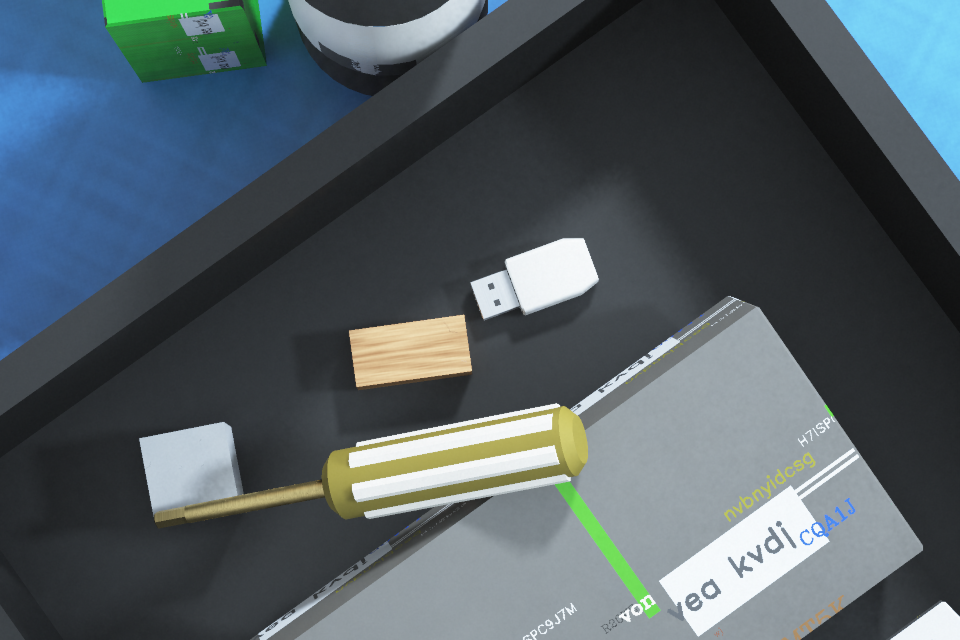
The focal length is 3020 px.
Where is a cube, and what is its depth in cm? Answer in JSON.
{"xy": [191, 466], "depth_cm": 89.0}
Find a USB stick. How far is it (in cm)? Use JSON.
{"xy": [537, 279], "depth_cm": 91.0}
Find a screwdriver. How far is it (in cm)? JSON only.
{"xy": [427, 468], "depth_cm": 85.0}
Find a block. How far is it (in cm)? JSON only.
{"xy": [410, 352], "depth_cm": 90.4}
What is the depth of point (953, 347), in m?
0.918
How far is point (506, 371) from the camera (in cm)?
91.7
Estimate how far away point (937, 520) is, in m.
0.913
